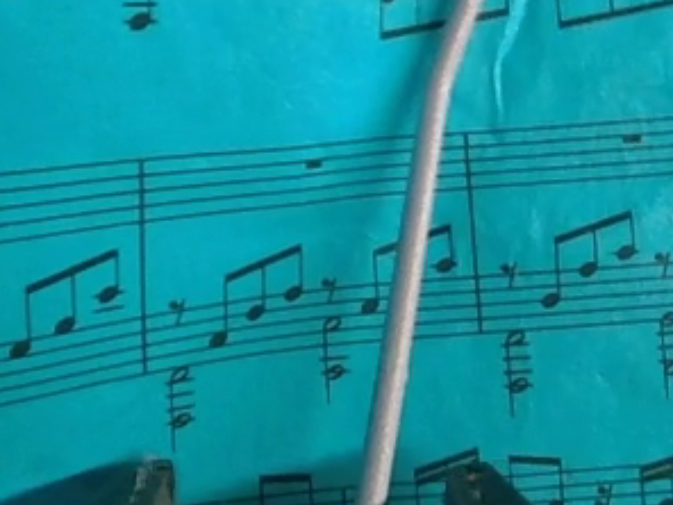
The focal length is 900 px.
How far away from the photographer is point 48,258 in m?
0.082

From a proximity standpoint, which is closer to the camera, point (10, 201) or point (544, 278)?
point (10, 201)

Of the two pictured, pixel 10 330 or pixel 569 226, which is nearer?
pixel 10 330

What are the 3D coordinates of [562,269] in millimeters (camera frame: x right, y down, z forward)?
(26, 2, 103)

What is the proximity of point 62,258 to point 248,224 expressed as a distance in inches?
0.73

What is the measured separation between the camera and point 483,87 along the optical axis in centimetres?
10.0

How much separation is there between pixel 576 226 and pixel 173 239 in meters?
0.046

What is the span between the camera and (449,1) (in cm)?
9.5

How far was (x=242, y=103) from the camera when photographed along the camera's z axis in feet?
0.286

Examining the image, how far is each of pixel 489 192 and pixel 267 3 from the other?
33 mm

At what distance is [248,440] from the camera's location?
0.309ft

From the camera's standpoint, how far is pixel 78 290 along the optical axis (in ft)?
0.274

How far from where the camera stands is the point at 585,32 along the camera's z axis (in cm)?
10.2

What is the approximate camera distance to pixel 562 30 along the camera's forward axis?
10.1cm

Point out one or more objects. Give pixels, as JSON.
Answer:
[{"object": "thin wire page holder", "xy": [405, 294]}]

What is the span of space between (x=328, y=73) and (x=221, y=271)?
2.3 centimetres

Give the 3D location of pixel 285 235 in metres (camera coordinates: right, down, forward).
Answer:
(-0.005, -0.002, 0.092)
